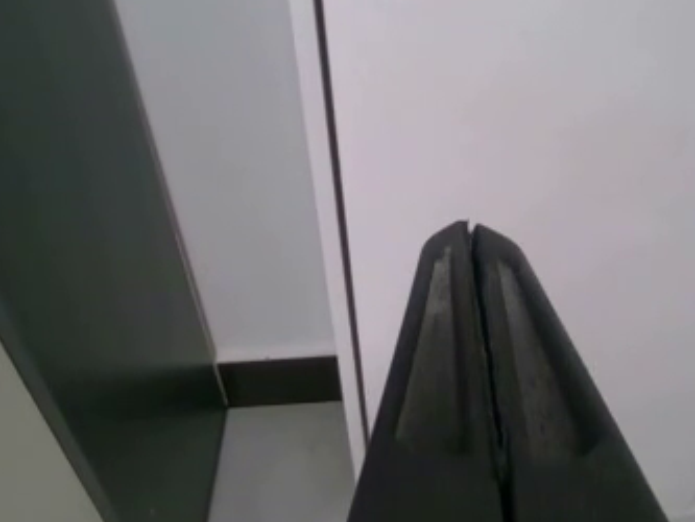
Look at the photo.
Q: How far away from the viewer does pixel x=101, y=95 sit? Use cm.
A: Roughly 48.3cm from the viewpoint.
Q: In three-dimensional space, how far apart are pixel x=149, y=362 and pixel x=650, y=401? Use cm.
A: Approximately 36.5cm.
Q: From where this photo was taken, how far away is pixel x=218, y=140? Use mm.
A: The depth is 578mm.
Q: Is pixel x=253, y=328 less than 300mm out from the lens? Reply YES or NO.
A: NO
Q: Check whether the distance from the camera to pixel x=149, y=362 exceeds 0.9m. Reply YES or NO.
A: NO
